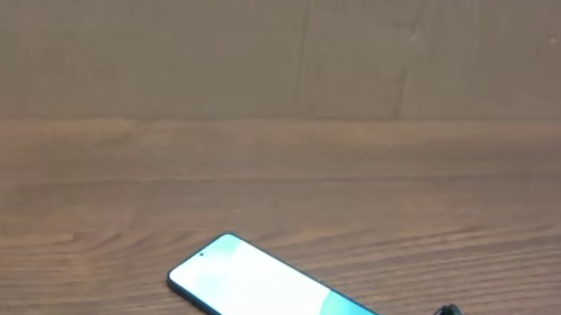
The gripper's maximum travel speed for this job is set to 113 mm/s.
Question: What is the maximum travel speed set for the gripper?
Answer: The maximum travel speed is set to 113 mm/s.

Question: Can you measure the brown cardboard wall at <188, 16> to the surface at <78, 146> (cm)?
Answer: ~20.8 centimeters.

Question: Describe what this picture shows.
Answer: A smartphone with its bright screen lit lies on a brown wood-grain surface, with a plain tan-brown surface behind it and a small dark object at the bottom edge.

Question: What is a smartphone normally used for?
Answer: Calls, messages and apps

Question: Which is nearer to us in this shot, the surface at <537, 112> or the surface at <313, 144>?
Answer: The surface at <313, 144>.

Question: What depth does the camera see the brown cardboard wall at <188, 16> at (cm)?
Answer: ~56.1 centimeters.

